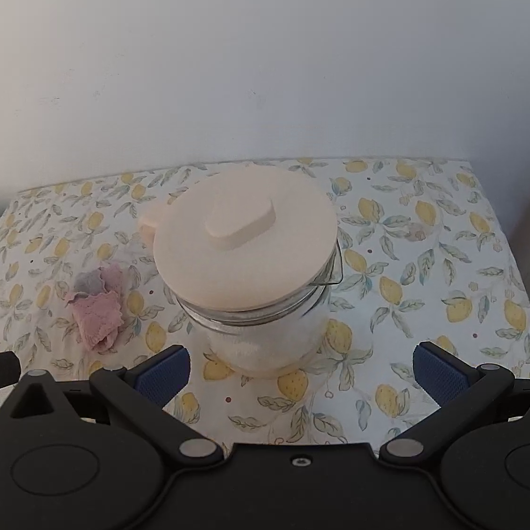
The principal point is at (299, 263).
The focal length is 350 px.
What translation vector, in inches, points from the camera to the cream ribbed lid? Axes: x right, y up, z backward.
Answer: (-1.4, 1.1, -10.3)
